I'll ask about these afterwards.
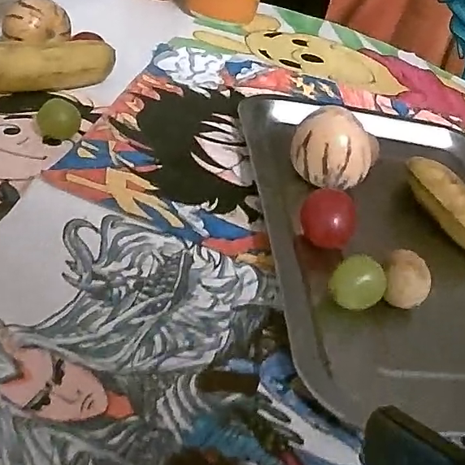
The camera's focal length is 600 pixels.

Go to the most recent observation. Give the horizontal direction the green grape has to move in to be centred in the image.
Left.
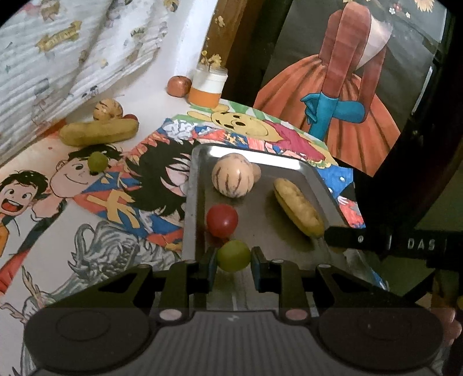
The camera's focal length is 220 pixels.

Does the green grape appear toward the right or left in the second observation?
Left.
